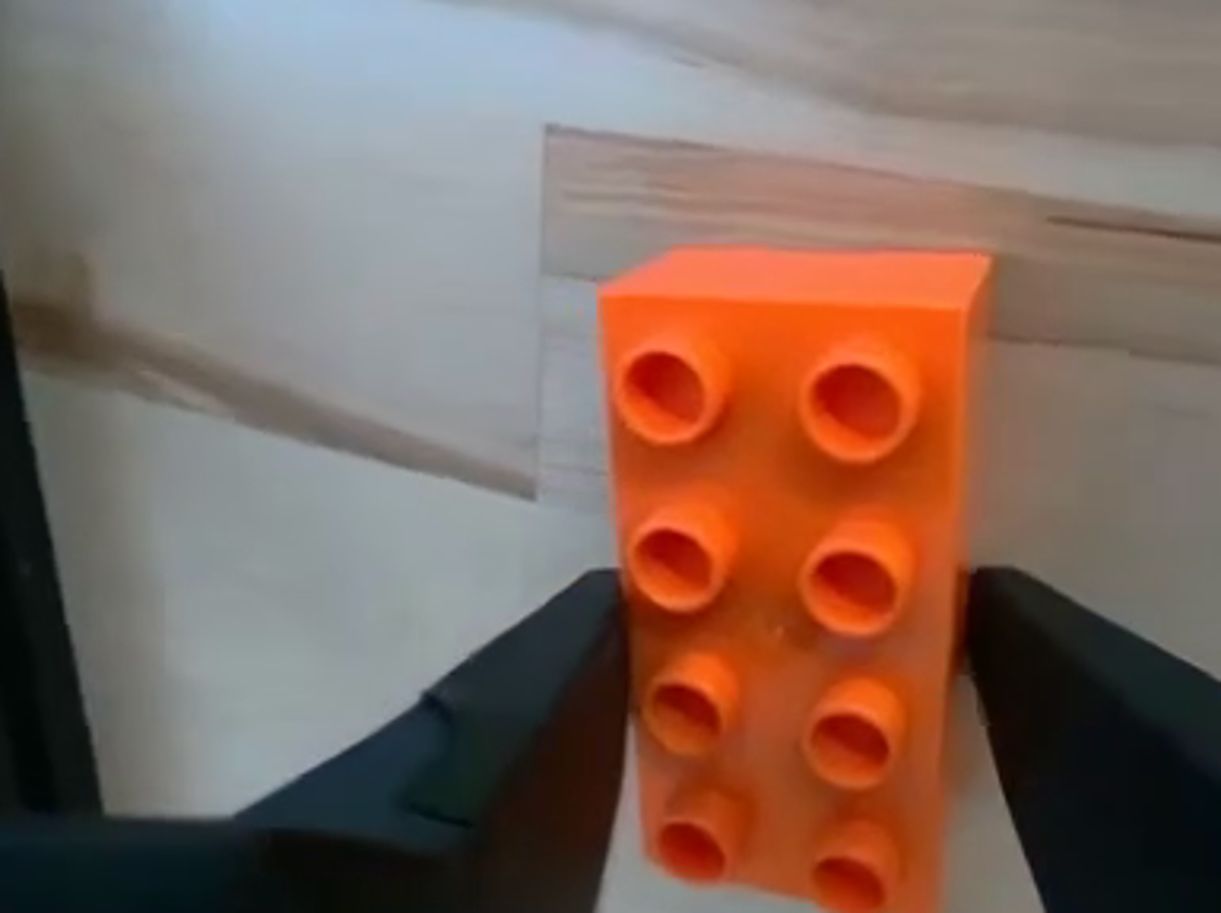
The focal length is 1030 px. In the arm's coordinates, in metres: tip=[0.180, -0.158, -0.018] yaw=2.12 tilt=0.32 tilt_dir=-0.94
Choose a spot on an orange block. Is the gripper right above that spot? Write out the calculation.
Orange block: at (791, 356)
Going straight down, the gripper lands at: (825, 623)
Offset right in the picture ≈ 0.000 m
Offset up in the picture ≈ 0.034 m
Picture right, in the arm's axes = (cos(yaw), sin(yaw)) = (cos(2.12), sin(2.12)) = (-0.522, 0.853)
Picture up, in the arm's axes = (-sin(yaw), cos(yaw)) = (-0.853, -0.522)
Move = offset right × picture right + offset up × picture up = 0.000 × (-0.522, 0.853) + 0.034 × (-0.853, -0.522) = (-0.029, -0.018) m
Target = tip + move = (0.180, -0.158) + (-0.029, -0.018) = (0.151, -0.176) m
Length of the move = √((-0.029)² + (-0.018)²) = 0.034 m
Lined up (within 0.02 m)? 0.034 ≥ 0.02, so no
